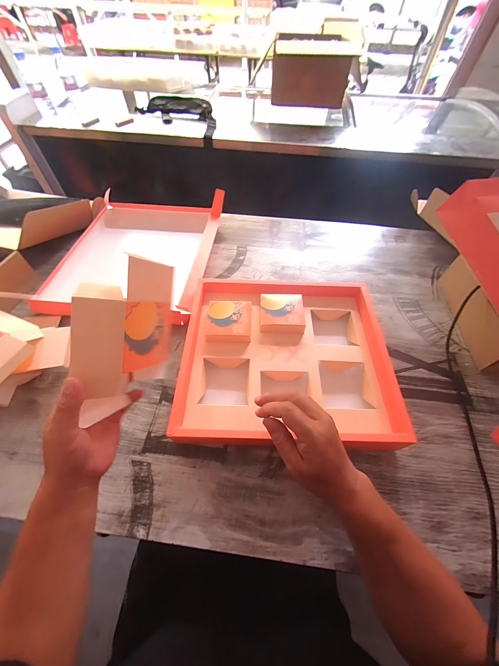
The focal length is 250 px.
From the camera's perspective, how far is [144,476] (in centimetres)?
38.5

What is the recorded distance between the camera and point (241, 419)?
0.418 meters

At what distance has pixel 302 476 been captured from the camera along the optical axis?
0.284 meters

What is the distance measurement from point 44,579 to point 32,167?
145.3 cm

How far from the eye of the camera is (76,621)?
0.261 meters

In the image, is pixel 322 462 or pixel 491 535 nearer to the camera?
pixel 322 462

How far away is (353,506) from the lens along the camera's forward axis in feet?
0.906

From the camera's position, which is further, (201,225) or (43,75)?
(43,75)

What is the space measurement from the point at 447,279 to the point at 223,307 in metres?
0.512

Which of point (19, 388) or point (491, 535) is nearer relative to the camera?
point (491, 535)

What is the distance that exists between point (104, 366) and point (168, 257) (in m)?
0.463

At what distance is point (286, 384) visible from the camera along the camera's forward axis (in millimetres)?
473

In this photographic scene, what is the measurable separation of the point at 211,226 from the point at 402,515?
0.724m

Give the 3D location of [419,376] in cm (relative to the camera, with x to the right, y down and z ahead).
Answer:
(32.5, 8.3, 48.2)

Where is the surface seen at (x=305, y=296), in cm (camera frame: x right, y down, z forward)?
(12.6, -8.2, 57.0)

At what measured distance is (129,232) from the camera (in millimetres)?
719

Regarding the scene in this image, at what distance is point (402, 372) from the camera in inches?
19.61

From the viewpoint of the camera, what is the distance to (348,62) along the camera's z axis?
0.962 m

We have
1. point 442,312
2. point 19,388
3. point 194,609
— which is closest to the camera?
point 194,609

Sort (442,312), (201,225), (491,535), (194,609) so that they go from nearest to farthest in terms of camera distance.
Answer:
(491,535)
(194,609)
(442,312)
(201,225)

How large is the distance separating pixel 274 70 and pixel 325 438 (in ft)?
4.436

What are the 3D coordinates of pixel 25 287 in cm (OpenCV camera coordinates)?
(-51.9, -10.6, 58.4)

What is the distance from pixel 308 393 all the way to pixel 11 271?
673 mm
